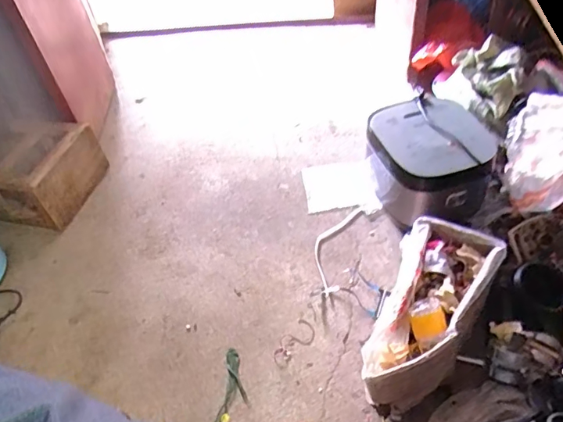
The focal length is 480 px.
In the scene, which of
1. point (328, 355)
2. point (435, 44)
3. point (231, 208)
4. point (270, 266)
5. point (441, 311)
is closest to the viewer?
point (441, 311)

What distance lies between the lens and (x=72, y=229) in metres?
1.387

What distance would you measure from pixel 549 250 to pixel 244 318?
72.8 centimetres

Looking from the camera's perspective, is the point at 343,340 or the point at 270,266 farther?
the point at 270,266

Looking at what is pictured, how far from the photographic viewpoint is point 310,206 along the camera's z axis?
4.497 feet

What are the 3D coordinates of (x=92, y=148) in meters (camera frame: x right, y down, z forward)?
(-0.551, -0.184, 1.396)

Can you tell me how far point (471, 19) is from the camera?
1.588m

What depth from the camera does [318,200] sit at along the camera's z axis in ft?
4.549

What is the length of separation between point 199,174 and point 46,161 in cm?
43.0

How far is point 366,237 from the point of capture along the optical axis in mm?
1280

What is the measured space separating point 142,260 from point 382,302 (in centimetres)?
62.9

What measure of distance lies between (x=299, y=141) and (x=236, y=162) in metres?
0.226

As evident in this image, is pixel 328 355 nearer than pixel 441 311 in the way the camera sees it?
No

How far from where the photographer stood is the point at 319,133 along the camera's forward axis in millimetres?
1599

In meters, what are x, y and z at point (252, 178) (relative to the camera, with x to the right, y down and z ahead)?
(-0.091, -0.100, 1.481)

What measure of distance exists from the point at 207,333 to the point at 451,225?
0.603m

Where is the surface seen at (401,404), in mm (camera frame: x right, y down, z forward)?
(235, 379, 937)

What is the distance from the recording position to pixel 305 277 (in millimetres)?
1199

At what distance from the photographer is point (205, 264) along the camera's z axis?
125.4cm

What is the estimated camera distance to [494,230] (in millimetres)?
1158

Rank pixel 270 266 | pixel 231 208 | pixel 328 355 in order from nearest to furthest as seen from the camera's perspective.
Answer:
1. pixel 328 355
2. pixel 270 266
3. pixel 231 208

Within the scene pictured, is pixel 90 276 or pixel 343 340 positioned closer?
pixel 343 340

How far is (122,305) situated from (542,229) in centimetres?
101.6
